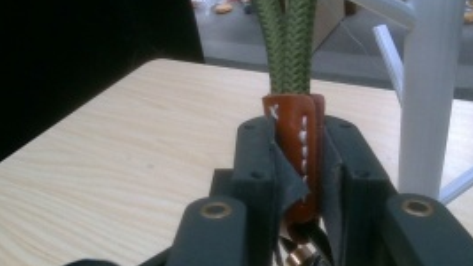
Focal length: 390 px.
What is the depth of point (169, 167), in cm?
39.1
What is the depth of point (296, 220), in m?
0.09
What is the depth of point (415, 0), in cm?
14.0
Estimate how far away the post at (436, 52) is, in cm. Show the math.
Actual size ≈ 1.9 cm
Opposite edges: (405, 51), (458, 54)
Size in pixels = √((458 − 405)² + (54 − 51)²) = 53 px
Distance = focal length × actual size ÷ size in pixels = 390 × 1.9 ÷ 53 = 14.0 cm
